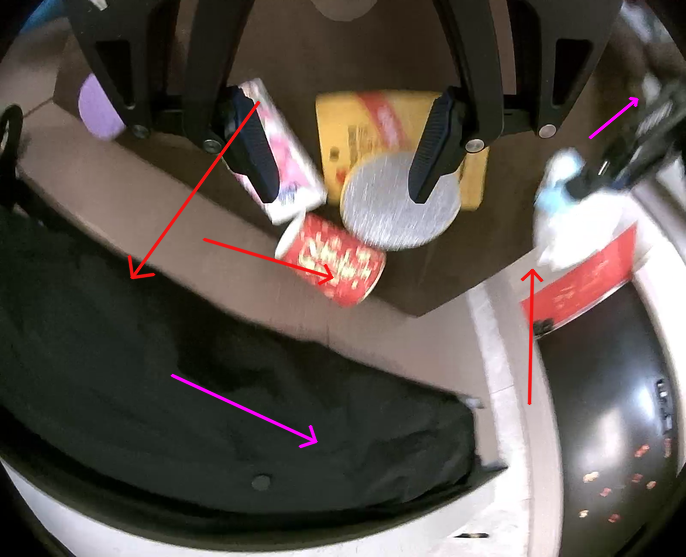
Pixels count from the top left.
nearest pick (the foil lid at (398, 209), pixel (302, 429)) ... pixel (302, 429)
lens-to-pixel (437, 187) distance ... 20.9 cm
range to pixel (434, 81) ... 15.8 cm
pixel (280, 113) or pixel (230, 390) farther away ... pixel (280, 113)
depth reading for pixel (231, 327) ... 18.7 cm
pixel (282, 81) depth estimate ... 16.0 cm
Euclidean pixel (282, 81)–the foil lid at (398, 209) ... 14.9 cm
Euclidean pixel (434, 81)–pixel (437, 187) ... 9.2 cm
